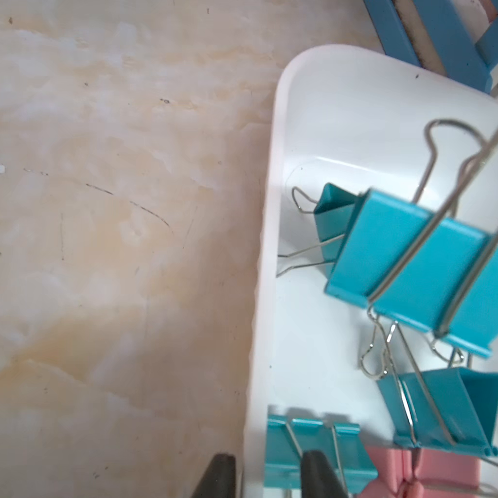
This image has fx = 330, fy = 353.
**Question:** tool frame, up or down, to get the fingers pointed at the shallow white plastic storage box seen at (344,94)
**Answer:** up

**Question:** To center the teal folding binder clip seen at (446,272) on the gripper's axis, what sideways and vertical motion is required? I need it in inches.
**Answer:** right 1.9 in, then up 2.0 in

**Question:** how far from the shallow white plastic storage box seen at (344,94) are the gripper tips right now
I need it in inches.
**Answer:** about 7.1 in

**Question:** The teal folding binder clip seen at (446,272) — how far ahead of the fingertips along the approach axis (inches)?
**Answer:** about 0.7 in

